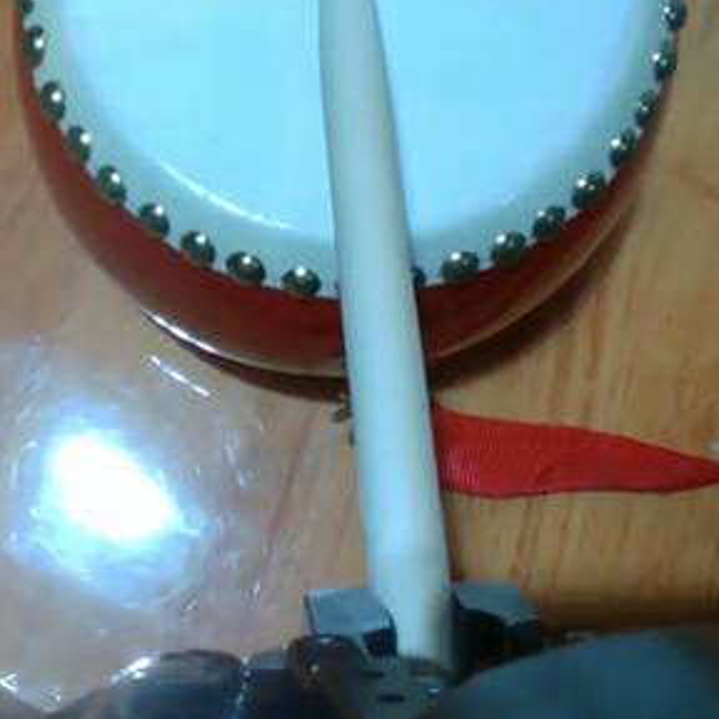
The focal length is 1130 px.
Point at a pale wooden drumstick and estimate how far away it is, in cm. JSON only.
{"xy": [403, 508], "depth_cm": 18.3}
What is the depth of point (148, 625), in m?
0.362
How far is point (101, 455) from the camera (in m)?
0.372
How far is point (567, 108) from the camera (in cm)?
26.9
